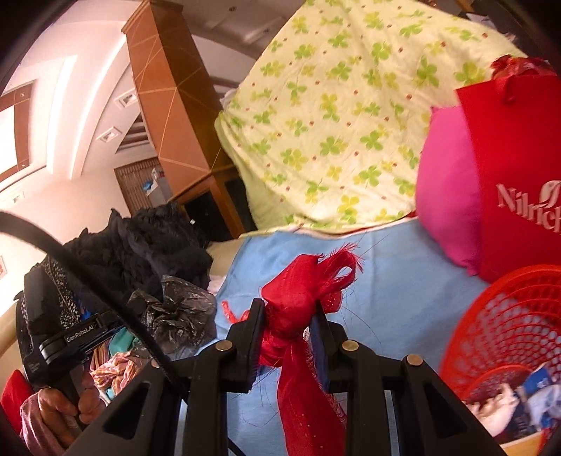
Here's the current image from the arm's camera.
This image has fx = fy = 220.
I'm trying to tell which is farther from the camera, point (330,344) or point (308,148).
point (308,148)
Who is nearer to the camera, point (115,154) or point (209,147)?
point (209,147)
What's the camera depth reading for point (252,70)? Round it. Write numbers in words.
ninety-two centimetres
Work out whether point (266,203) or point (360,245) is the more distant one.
point (266,203)
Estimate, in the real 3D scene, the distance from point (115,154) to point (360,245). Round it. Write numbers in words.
four hundred ninety-eight centimetres
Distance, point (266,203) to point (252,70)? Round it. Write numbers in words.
eighty-two centimetres
